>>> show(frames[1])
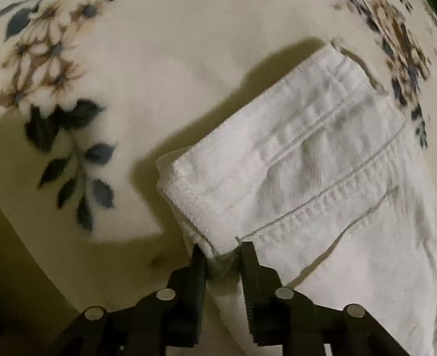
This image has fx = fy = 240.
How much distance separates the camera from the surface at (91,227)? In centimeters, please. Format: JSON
{"value_cm": 12.1}
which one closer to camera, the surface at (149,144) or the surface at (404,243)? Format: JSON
{"value": "surface at (149,144)"}
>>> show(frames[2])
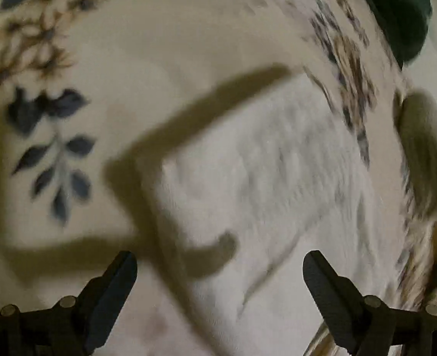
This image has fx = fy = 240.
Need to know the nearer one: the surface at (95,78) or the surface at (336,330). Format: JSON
{"value": "surface at (336,330)"}
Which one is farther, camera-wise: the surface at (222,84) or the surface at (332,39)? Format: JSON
{"value": "surface at (332,39)"}
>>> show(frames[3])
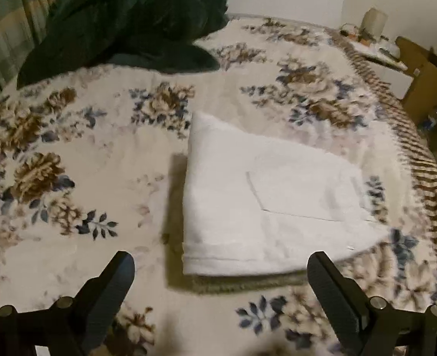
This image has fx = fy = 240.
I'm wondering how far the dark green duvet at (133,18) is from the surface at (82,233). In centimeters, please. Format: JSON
{"value_cm": 67.2}
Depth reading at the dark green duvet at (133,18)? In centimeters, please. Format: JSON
{"value_cm": 61.1}
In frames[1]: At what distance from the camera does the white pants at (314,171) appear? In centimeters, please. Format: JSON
{"value_cm": 13.5}
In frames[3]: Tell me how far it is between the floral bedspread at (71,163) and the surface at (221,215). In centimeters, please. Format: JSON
{"value_cm": 39.8}
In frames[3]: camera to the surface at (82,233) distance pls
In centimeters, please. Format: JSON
{"value_cm": 38.0}
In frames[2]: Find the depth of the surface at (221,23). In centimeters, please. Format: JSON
{"value_cm": 17.9}
